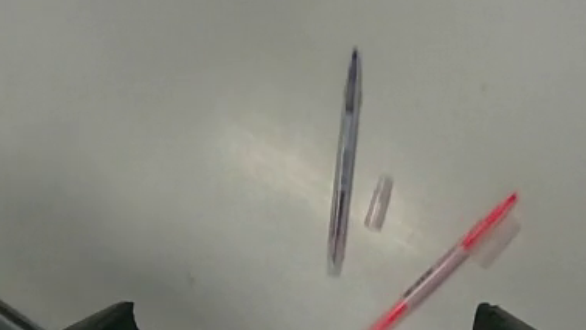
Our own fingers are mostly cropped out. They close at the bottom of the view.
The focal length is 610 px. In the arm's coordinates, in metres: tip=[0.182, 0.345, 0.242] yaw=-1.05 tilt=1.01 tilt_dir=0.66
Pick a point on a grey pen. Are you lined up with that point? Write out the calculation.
Grey pen: pixel (354, 79)
Where the gripper would land if lowered vertically: (402, 319)
Offset right in the picture ≈ -0.029 m
Offset up in the picture ≈ 0.153 m
Picture right, in the arm's axes = (cos(yaw), sin(yaw)) = (cos(-1.05), sin(-1.05)) = (0.498, -0.867)
Picture up, in the arm's axes = (-sin(yaw), cos(yaw)) = (0.867, 0.498)
Move = offset right × picture right + offset up × picture up = -0.029 × (0.498, -0.867) + 0.153 × (0.867, 0.498) = (0.118, 0.101) m
Target = tip + move = (0.182, 0.345) + (0.118, 0.101) = (0.300, 0.446) m
Length of the move = √(0.118² + 0.101²) = 0.155 m
Lined up (within 0.02 m)? 0.155 ≥ 0.02, so no
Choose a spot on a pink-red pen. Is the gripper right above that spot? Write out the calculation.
Pink-red pen: pixel (458, 254)
Where the gripper would land if lowered vertically: (402, 319)
Offset right in the picture ≈ 0.034 m
Offset up in the picture ≈ 0.038 m
Picture right, in the arm's axes = (cos(yaw), sin(yaw)) = (cos(-1.05), sin(-1.05)) = (0.498, -0.867)
Picture up, in the arm's axes = (-sin(yaw), cos(yaw)) = (0.867, 0.498)
Move = offset right × picture right + offset up × picture up = 0.034 × (0.498, -0.867) + 0.038 × (0.867, 0.498) = (0.050, -0.011) m
Target = tip + move = (0.182, 0.345) + (0.050, -0.011) = (0.232, 0.334) m
Length of the move = √(0.050² + (-0.011)²) = 0.051 m
Lined up (within 0.02 m)? 0.051 ≥ 0.02, so no
